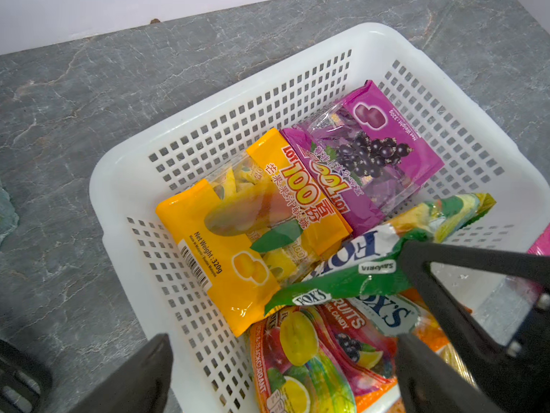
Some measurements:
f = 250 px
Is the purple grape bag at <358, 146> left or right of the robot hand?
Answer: right
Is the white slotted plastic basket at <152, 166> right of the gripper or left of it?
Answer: left
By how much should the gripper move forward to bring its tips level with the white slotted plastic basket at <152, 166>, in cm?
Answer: 15.5cm
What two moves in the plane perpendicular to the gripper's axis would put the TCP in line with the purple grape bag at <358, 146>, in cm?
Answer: right by 8.7cm, up by 2.1cm
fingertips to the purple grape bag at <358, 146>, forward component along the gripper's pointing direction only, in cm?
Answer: 21.0cm
